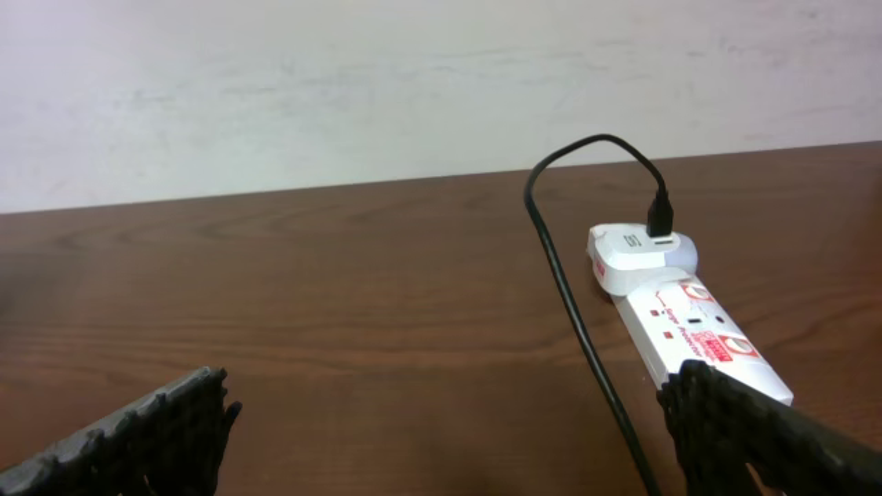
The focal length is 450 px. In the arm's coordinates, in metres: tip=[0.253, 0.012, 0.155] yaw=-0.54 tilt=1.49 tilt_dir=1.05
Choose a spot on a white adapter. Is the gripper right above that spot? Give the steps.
White adapter: pixel (681, 325)
Spot straight below the gripper: below the picture
Gap right in the picture ~ 0.148 m
Gap up in the picture ~ 0.173 m
Picture right, in the arm's axes = (cos(yaw), sin(yaw)) = (cos(-0.54), sin(-0.54)) = (0.858, -0.514)
Picture up, in the arm's axes = (-sin(yaw), cos(yaw)) = (0.514, 0.858)
Move = gap right * picture right + gap up * picture up = 0.148 * (0.858, -0.514) + 0.173 * (0.514, 0.858) = (0.216, 0.072) m
Target = tip + move = (0.253, 0.012) + (0.216, 0.072) = (0.469, 0.084) m
Distance to move = sqrt(0.216**2 + 0.072**2) = 0.228 m
Lined up (within 0.02 m)? 0.228 >= 0.02, so no
